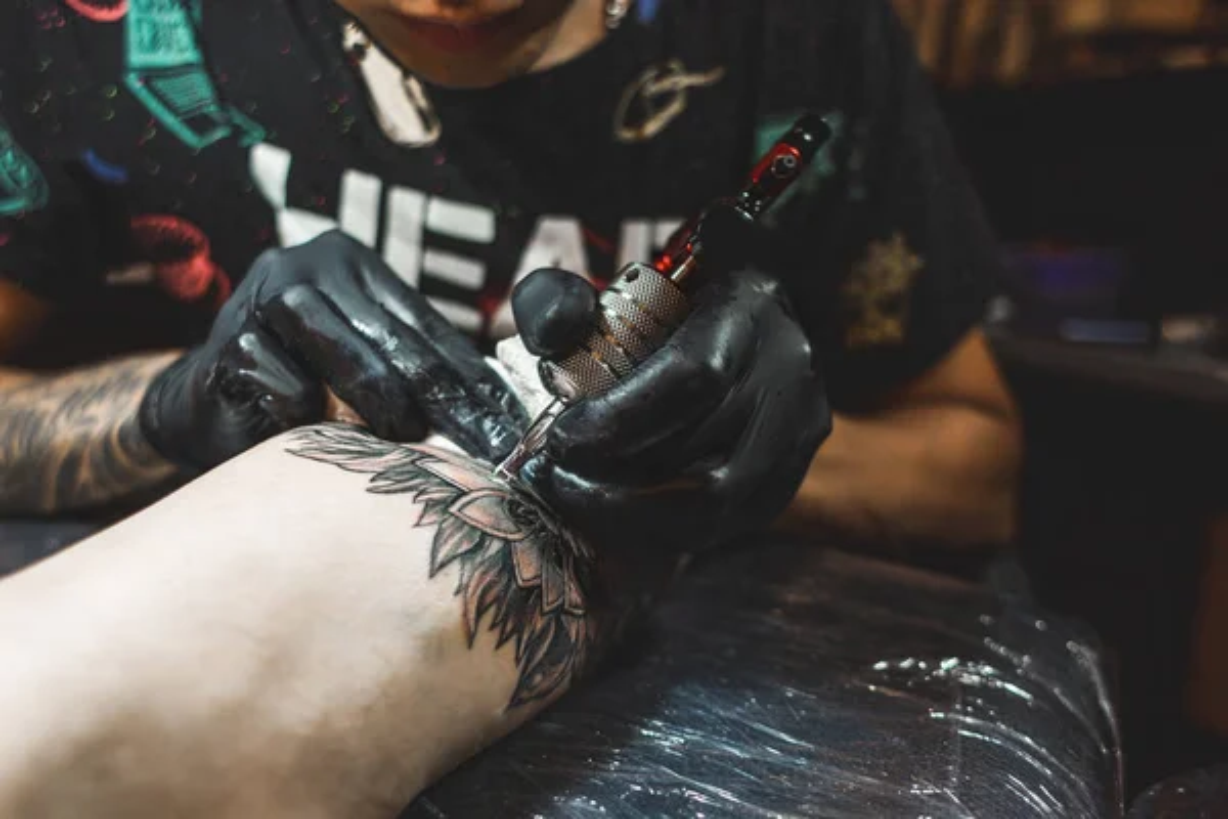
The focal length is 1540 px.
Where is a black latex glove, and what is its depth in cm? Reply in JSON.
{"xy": [330, 351], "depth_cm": 63.7}
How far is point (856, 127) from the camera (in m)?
0.827
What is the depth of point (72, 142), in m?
0.791
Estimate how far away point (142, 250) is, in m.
0.840
